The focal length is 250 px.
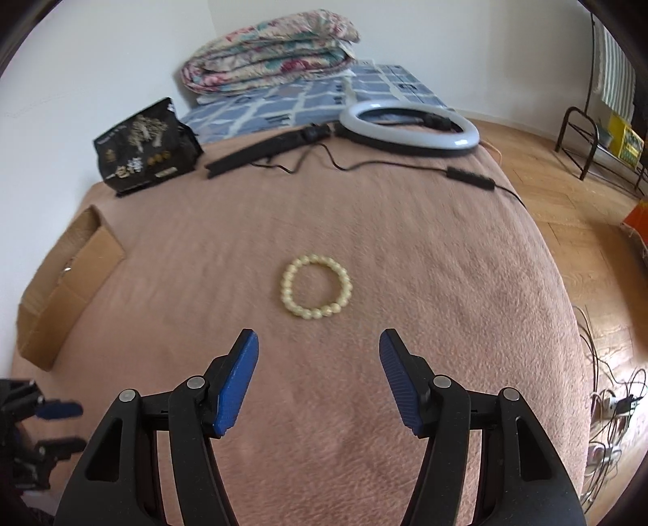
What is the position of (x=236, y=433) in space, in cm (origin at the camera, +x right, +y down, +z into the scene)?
(-5.8, 11.6, 14.1)

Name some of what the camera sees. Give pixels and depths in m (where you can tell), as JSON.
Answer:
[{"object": "white ring light", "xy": [409, 128]}, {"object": "folded black stand", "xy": [263, 152], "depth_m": 0.349}, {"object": "cream beaded bracelet", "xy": [316, 287]}, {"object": "folded floral quilt", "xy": [271, 51]}, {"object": "black printed bag", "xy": [148, 148], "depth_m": 0.339}, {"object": "open cardboard box", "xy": [69, 283]}]

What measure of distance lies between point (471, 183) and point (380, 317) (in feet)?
0.726

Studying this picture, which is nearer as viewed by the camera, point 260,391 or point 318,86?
point 260,391

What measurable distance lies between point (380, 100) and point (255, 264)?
447 mm

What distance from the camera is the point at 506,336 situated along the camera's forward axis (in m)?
0.150

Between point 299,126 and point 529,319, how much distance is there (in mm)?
469

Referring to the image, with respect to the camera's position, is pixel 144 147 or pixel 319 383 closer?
pixel 319 383

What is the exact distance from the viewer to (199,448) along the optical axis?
4.6 cm

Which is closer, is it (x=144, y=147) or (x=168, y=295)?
(x=168, y=295)

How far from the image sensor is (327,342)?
175 mm

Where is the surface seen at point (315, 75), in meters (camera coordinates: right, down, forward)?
(-0.012, -0.768, 0.767)

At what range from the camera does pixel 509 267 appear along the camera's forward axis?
0.184 metres

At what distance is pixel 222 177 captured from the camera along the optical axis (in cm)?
34.6

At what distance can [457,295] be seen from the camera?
17.8 cm

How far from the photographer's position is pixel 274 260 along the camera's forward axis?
0.746 ft

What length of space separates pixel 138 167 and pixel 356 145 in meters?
0.404

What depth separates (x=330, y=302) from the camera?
0.635 ft
